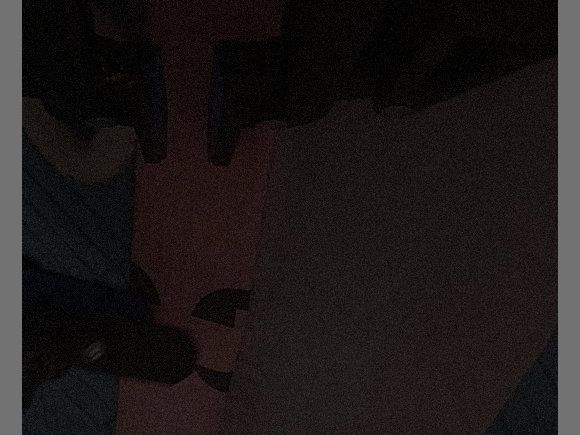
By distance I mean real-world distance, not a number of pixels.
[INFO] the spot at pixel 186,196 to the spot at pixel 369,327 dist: 73 mm.
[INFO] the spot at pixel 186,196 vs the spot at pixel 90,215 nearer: The spot at pixel 186,196.
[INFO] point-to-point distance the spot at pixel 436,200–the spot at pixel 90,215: 129 mm.
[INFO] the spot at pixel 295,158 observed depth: 177 mm.
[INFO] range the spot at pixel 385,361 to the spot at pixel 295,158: 73 mm.
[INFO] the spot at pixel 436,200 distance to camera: 162 mm.
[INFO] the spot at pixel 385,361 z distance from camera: 183 mm.
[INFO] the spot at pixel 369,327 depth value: 183 mm.
